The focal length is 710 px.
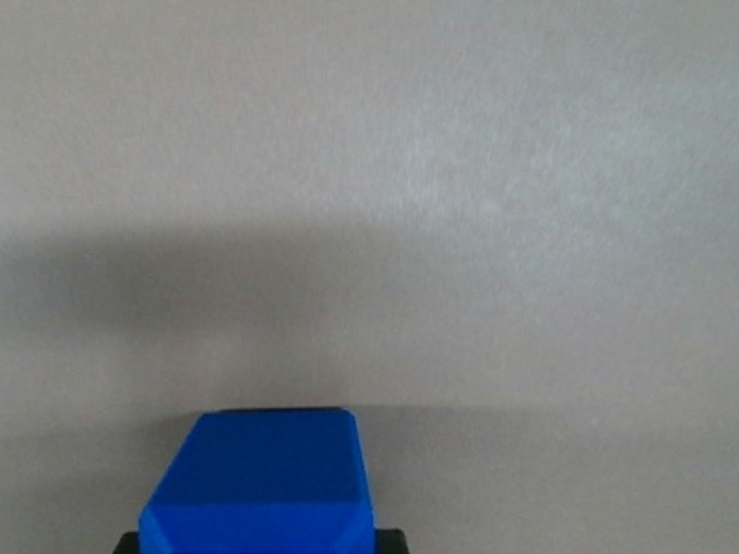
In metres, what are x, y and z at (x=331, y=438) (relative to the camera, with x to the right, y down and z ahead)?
(-0.010, 0.041, 0.180)

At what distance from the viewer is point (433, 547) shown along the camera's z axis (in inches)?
8.33

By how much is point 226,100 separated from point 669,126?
0.405 feet

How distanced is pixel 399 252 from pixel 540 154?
1.87 inches

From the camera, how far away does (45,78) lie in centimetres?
19.3

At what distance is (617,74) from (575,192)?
0.112 ft

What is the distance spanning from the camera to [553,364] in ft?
0.686

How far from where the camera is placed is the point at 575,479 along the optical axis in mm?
212

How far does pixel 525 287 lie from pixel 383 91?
0.068 m

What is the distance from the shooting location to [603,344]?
0.687 feet

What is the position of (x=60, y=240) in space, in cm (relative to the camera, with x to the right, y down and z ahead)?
(-8.8, -1.0, 19.7)

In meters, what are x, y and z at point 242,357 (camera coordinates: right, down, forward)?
(-0.037, 0.023, 0.203)

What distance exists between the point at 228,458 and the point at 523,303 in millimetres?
94

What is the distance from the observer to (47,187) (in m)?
0.196

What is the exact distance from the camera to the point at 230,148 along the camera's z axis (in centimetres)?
19.8

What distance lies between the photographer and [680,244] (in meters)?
0.209

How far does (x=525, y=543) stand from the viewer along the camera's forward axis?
0.213 meters
